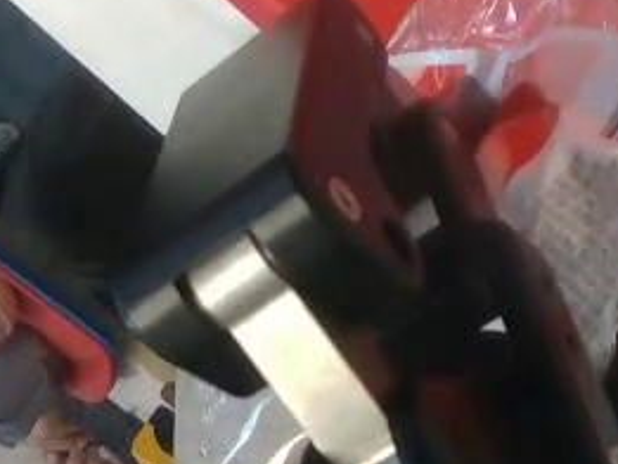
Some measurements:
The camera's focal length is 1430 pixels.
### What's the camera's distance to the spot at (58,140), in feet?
About 5.5 feet

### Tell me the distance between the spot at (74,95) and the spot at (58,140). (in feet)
About 0.2 feet

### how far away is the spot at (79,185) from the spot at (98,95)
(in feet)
About 0.4 feet

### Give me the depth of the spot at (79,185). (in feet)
About 5.3 feet

